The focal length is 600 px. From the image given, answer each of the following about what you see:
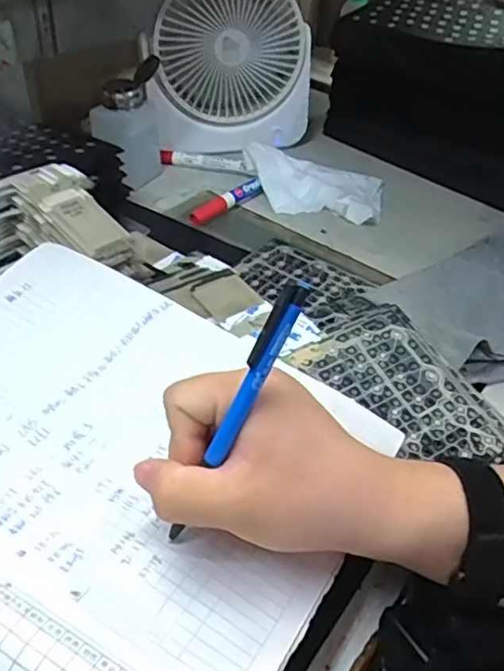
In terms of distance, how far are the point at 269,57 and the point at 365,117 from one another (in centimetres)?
14.0

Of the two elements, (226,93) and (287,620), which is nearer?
(287,620)

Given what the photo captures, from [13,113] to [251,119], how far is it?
261 mm

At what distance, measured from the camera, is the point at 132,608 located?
27.5 centimetres

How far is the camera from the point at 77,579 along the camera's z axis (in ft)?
0.93

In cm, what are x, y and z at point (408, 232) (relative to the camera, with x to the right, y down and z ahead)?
(16.2, -10.6, 60.3)

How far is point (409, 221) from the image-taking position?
0.62m

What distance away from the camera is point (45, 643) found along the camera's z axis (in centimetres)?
23.9

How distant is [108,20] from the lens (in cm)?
80.2

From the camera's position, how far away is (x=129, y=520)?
1.008ft

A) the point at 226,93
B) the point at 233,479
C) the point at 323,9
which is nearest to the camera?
the point at 233,479

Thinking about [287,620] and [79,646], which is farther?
[287,620]

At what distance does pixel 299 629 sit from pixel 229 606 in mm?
32

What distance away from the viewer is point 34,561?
0.29 metres

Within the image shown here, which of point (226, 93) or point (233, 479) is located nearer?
point (233, 479)

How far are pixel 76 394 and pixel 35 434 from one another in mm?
34

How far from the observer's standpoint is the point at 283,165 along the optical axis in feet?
2.18

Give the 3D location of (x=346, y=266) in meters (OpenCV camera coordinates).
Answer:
(0.088, -0.065, 0.552)

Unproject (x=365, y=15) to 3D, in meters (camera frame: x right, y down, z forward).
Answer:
(0.130, -0.367, 0.656)

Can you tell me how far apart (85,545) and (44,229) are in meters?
0.26

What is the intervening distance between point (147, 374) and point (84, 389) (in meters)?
0.04

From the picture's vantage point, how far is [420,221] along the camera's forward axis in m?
0.63

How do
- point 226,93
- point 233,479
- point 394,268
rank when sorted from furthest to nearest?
point 226,93 > point 394,268 > point 233,479
